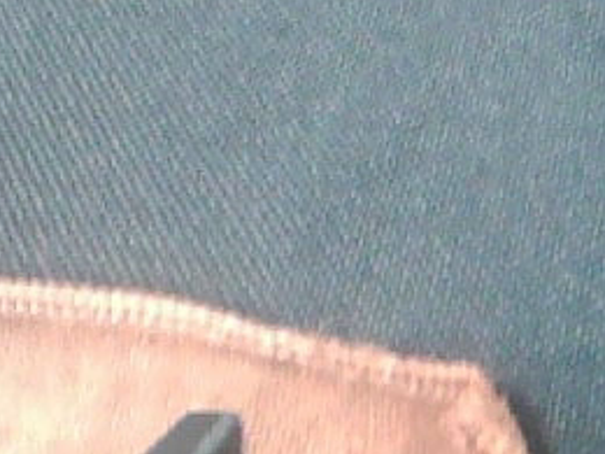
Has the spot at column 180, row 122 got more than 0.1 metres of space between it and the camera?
yep
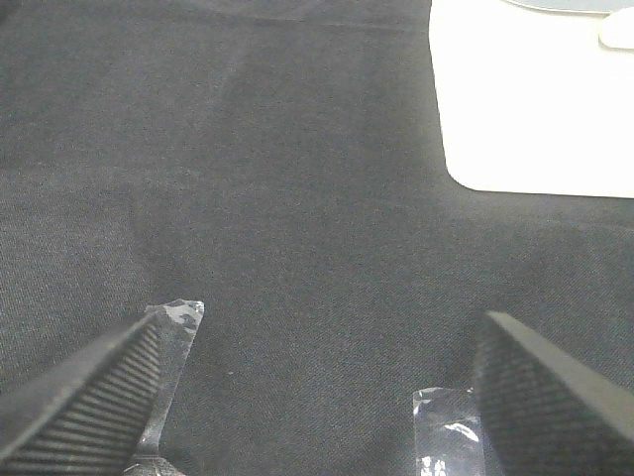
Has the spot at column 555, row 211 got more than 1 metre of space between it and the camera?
nope
